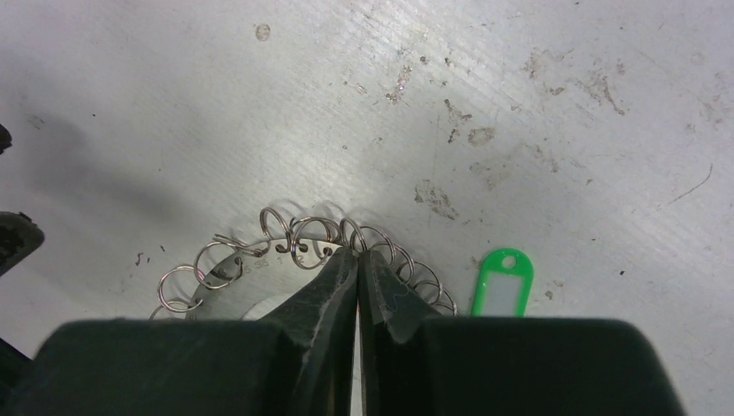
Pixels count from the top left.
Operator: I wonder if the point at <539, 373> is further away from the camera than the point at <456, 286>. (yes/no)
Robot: no
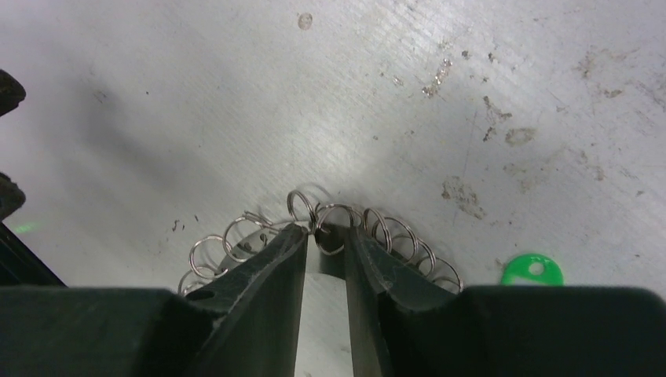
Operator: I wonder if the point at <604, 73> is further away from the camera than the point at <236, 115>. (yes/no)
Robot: no
